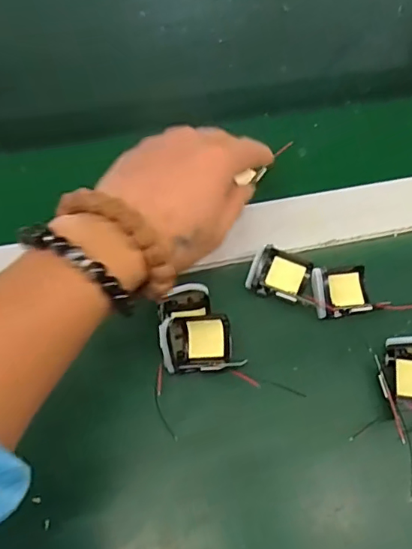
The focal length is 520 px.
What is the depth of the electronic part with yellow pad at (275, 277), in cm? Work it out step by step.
Opposite edges: (251, 262), (306, 286)
Physical size ≈ 4.4 cm
Size in pixels = √((306 − 251)² + (286 − 262)²) = 60 px
Depth = focal length × physical size ÷ size in pixels = 520 × 4.4 ÷ 60 = 38.1 cm
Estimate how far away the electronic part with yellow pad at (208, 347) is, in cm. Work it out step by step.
Opposite edges: (163, 366), (245, 360)
Physical size ≈ 5.5 cm
Size in pixels = √((245 − 163)² + (366 − 360)²) = 82 px
Depth = focal length × physical size ÷ size in pixels = 520 × 5.5 ÷ 82 = 34.9 cm
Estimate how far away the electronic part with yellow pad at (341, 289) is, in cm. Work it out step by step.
Opposite edges: (312, 294), (367, 294)
Physical size ≈ 4.0 cm
Size in pixels = 367 − 312 = 55 px
Depth = focal length × physical size ÷ size in pixels = 520 × 4.0 ÷ 55 = 37.8 cm
